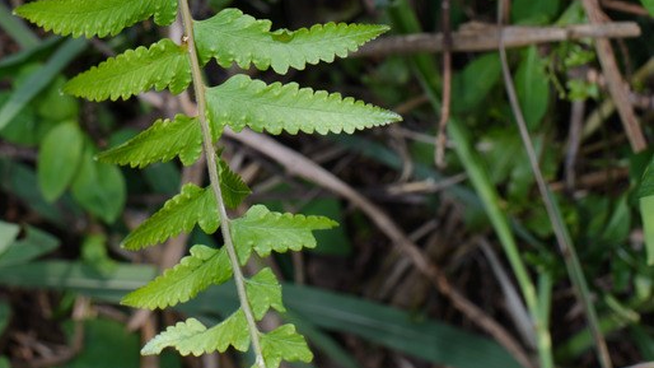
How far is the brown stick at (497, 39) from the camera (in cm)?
74.6
